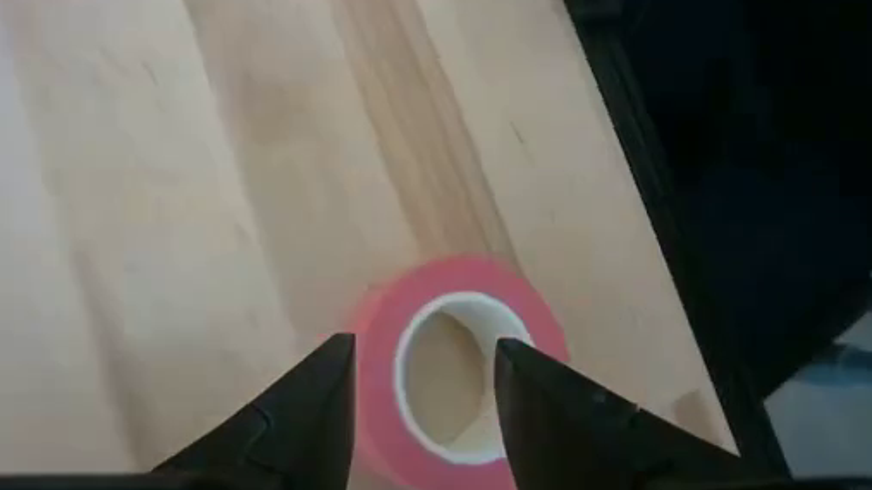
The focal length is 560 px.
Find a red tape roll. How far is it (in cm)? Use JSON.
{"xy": [461, 286], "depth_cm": 14.3}
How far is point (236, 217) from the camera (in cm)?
15.1
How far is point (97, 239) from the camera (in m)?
0.138
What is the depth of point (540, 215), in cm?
18.7
